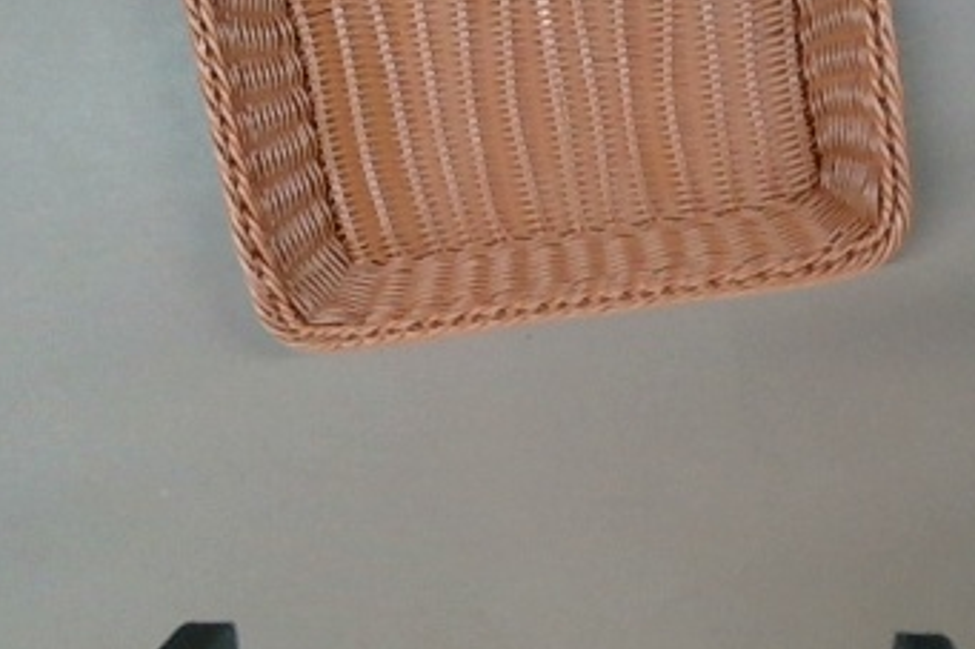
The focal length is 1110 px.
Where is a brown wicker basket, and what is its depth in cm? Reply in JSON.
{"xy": [561, 64], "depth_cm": 60.9}
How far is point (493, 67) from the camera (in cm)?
60.9
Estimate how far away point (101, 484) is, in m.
0.65
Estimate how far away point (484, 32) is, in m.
0.61
